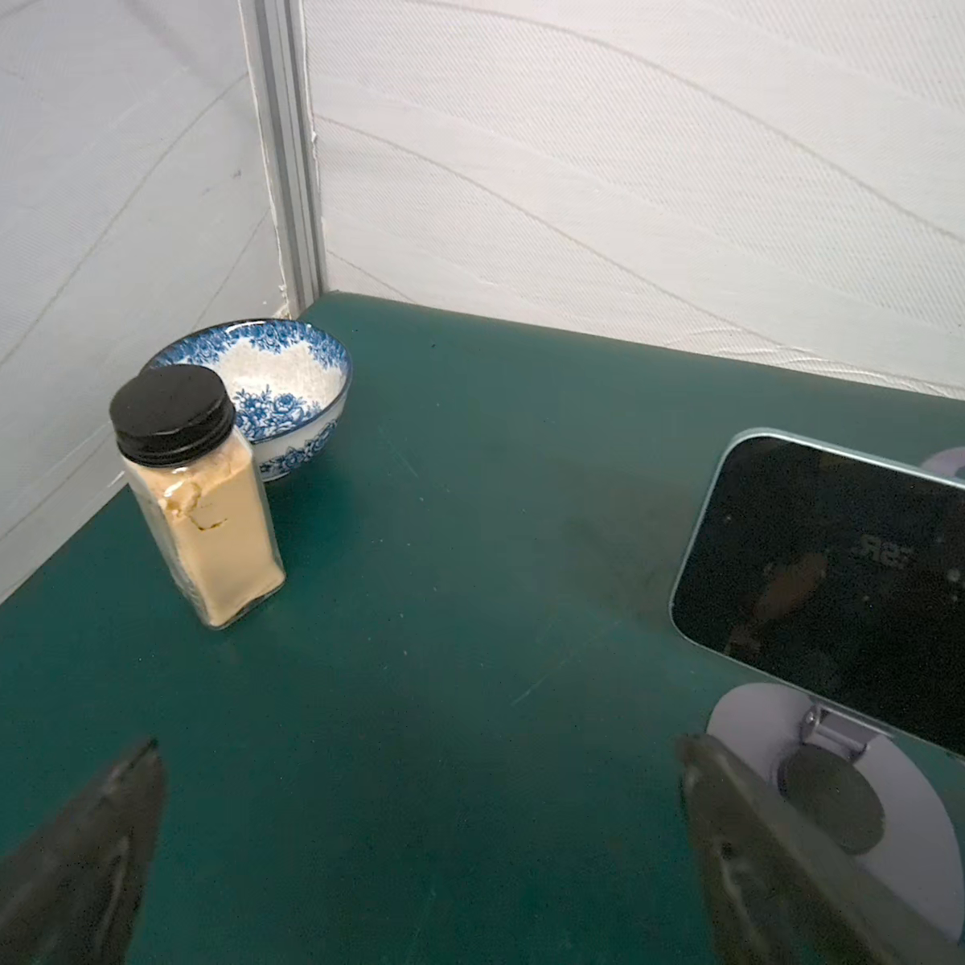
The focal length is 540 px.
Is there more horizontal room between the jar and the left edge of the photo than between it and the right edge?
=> No.
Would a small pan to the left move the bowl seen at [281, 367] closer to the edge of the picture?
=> No.
